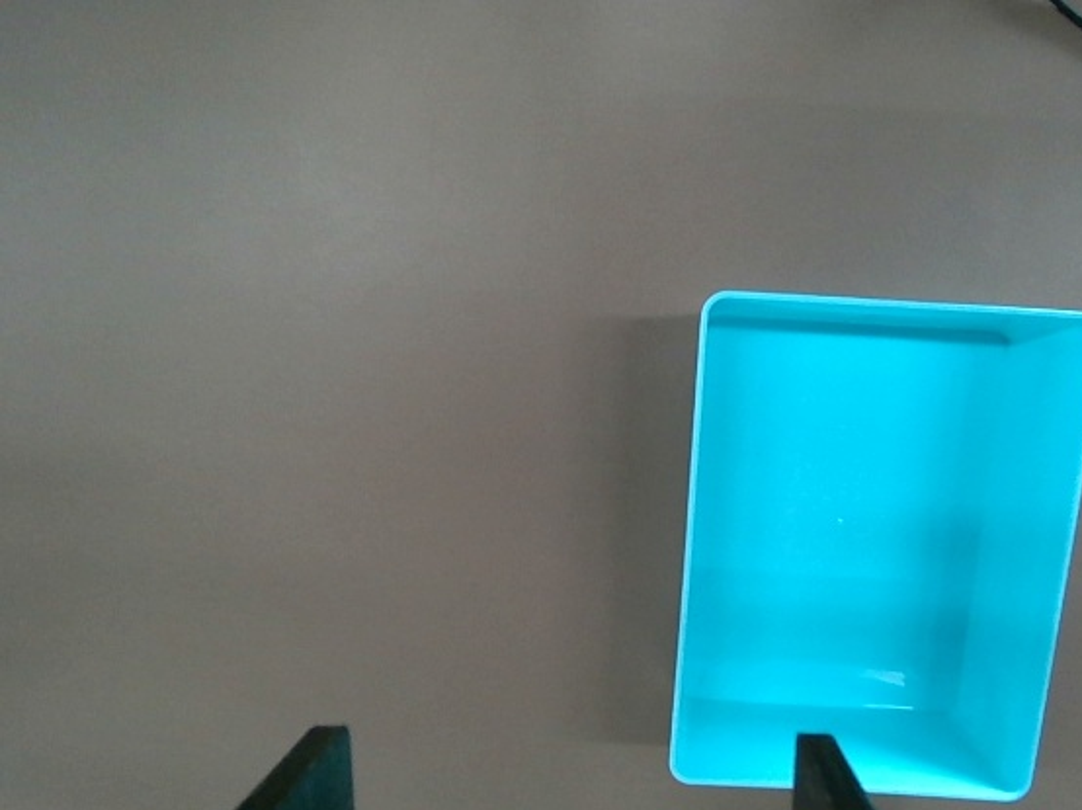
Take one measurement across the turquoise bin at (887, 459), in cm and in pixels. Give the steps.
True size ≈ 25.3 cm
Edge pixels: (687, 533), (1069, 560)
Size in the image = √((1069 − 687)² + (560 − 533)²) = 383 px
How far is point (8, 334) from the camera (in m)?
0.551
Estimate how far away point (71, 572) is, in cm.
58.5
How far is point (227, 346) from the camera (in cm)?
55.0
